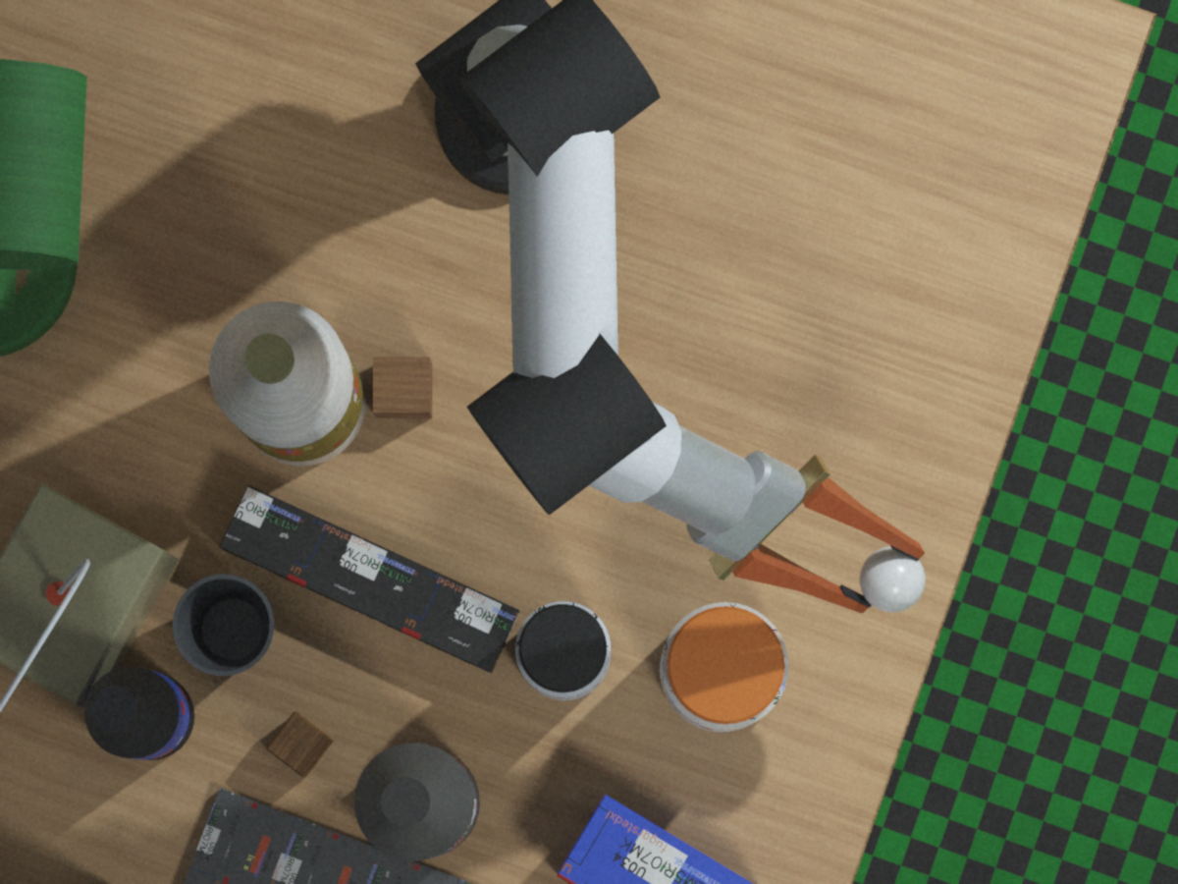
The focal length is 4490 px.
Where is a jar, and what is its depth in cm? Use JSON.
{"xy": [562, 650], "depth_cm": 295.4}
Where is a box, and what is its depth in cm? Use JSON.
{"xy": [369, 579], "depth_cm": 305.1}
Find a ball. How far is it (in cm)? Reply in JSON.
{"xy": [891, 580], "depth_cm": 289.7}
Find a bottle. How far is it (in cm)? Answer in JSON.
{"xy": [416, 801], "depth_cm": 277.5}
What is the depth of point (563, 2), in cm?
267.0
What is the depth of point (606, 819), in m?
2.999
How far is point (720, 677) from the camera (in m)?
2.957
